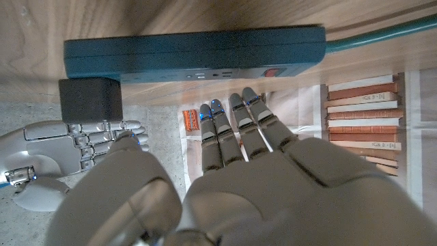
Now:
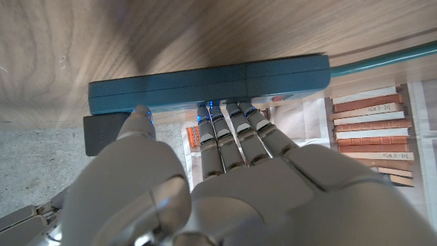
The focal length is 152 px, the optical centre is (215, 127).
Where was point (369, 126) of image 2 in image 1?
[361, 114]
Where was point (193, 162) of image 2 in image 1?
[188, 145]
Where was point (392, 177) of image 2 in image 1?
[378, 166]
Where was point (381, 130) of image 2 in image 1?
[373, 120]
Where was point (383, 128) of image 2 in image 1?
[375, 118]
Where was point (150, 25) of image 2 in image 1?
out of view
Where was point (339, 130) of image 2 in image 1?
[331, 118]
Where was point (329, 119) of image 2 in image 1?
[323, 106]
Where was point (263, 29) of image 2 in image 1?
out of view
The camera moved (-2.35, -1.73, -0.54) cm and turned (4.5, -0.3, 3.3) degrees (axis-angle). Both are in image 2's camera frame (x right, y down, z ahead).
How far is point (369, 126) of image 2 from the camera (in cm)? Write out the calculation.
Same point in image 1: (361, 114)
Lens distortion: small
Without the rotation = (361, 114) rotated by (-4.5, 0.3, -3.3) degrees = (361, 118)
Disparity in x = 361 - 369 = -8 px, too small to triangulate
Depth by eye: about 38.7 cm
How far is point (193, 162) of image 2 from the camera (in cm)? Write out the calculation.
Same point in image 1: (188, 145)
Lens distortion: small
Without the rotation = (188, 145) rotated by (-4.5, 0.3, -3.3) degrees = (190, 159)
Disparity in x = 190 - 193 = -3 px, too small to triangulate
Depth by eye: about 90.2 cm
